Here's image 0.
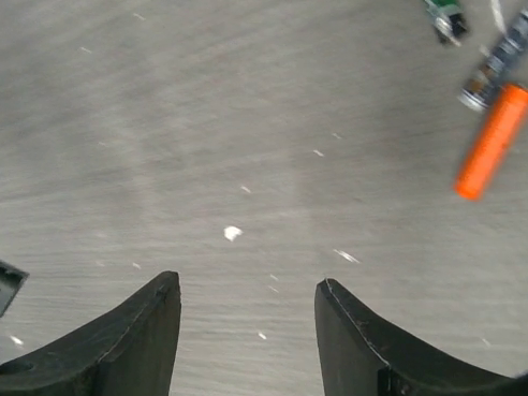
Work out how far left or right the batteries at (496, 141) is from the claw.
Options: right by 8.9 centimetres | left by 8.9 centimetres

right by 8.9 centimetres

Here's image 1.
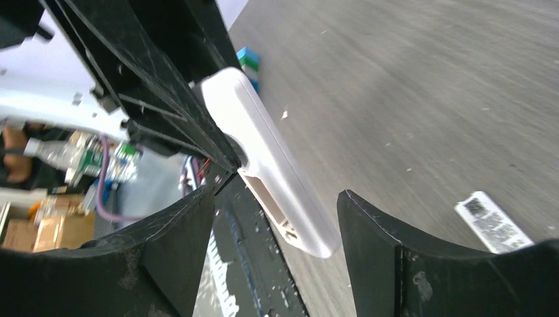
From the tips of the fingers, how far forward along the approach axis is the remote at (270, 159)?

1.2 centimetres

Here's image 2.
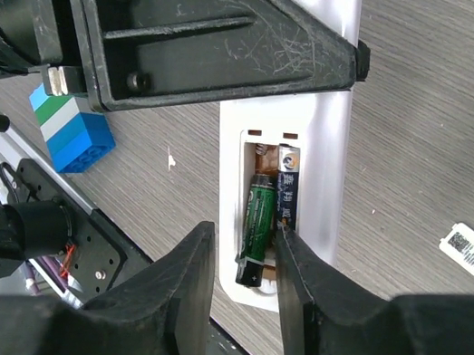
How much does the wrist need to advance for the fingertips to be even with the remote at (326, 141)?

1.7 centimetres

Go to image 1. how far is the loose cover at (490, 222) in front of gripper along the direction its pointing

1.6 centimetres

